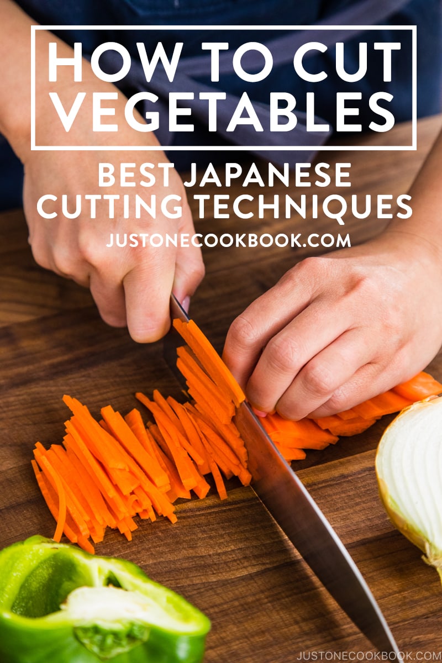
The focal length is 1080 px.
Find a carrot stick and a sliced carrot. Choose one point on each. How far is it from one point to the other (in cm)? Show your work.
Carrot stick: at (59, 494), depth ≈ 48.8 cm
Sliced carrot: at (210, 360), depth ≈ 51.1 cm
Offset across the image ≈ 9.1 cm
Depth offset = 51.1 - 48.8 = 2.3 cm
Total distance = √(offset across the image² + depth offset²) = √(9.1² + 2.3²) = 9.4 cm
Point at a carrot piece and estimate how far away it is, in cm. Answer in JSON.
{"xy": [173, 444], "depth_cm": 51.7}
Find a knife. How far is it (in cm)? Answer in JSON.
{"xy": [305, 526], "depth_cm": 46.9}
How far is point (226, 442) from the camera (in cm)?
51.5
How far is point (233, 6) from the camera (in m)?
0.630
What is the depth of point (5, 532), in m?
0.488
